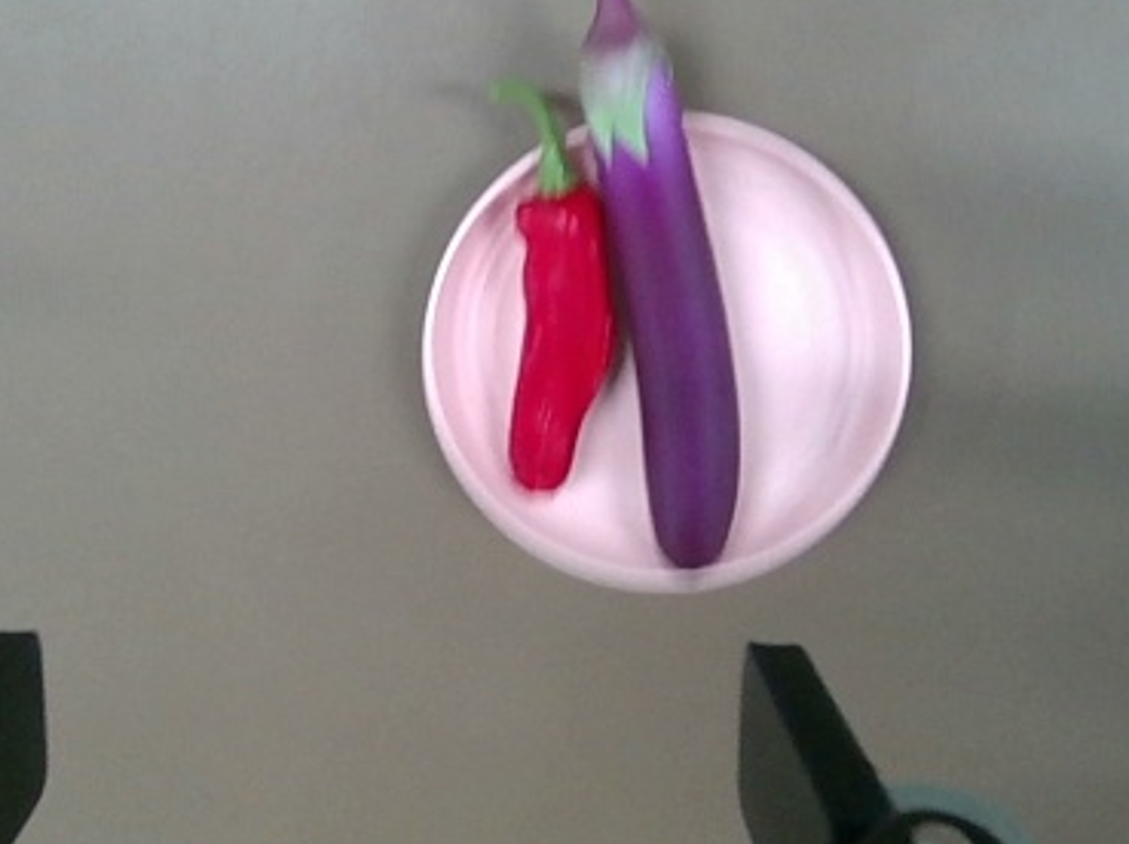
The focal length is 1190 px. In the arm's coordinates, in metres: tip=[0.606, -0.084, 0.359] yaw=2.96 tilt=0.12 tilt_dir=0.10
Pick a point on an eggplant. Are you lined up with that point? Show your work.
Eggplant: at (659, 236)
Going straight down, the gripper lands at: (538, 318)
Gap right in the image ≈ 0.047 m
Gap up in the image ≈ 0.035 m
Image right, in the arm's axes = (cos(yaw), sin(yaw)) = (cos(2.96), sin(2.96)) = (-0.984, 0.181)
Image up, in the arm's axes = (-sin(yaw), cos(yaw)) = (-0.181, -0.984)
Move = gap right × image right + gap up × image up = 0.047 × (-0.984, 0.181) + 0.035 × (-0.181, -0.984) = (-0.053, -0.026) m
New position = tip + move = (0.606, -0.084) + (-0.053, -0.026) = (0.553, -0.110) m
Length of the move = √((-0.053)² + (-0.026)²) = 0.059 m
Lined up (within 0.02 m)? 0.059 ≥ 0.02, so no
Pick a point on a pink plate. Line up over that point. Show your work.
Pink plate: at (815, 304)
Going straight down, the gripper lands at: (538, 318)
Gap right in the image ≈ 0.114 m
Gap up in the image ≈ 0.001 m
Image right, in the arm's axes = (cos(yaw), sin(yaw)) = (cos(2.96), sin(2.96)) = (-0.984, 0.181)
Image up, in the arm's axes = (-sin(yaw), cos(yaw)) = (-0.181, -0.984)
Move = gap right × image right + gap up × image up = 0.114 × (-0.984, 0.181) + 0.001 × (-0.181, -0.984) = (-0.112, 0.020) m
New position = tip + move = (0.606, -0.084) + (-0.112, 0.020) = (0.494, -0.064) m
Length of the move = √((-0.112)² + 0.020²) = 0.114 m
Lined up before the move (within 0.02 m)? 0.114 ≥ 0.02, so no
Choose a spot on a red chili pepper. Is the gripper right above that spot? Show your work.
Red chili pepper: at (564, 279)
Going straight down, the gripper lands at: (538, 318)
Gap right in the image ≈ 0.011 m
Gap up in the image ≈ 0.016 m
Image right, in the arm's axes = (cos(yaw), sin(yaw)) = (cos(2.96), sin(2.96)) = (-0.984, 0.181)
Image up, in the arm's axes = (-sin(yaw), cos(yaw)) = (-0.181, -0.984)
Move = gap right × image right + gap up × image up = 0.011 × (-0.984, 0.181) + 0.016 × (-0.181, -0.984) = (-0.014, -0.014) m
New position = tip + move = (0.606, -0.084) + (-0.014, -0.014) = (0.592, -0.098) m
Length of the move = √((-0.014)² + (-0.014)²) = 0.01980 m
Lined up (within 0.02 m)? 0.01980 < 0.02, so yes
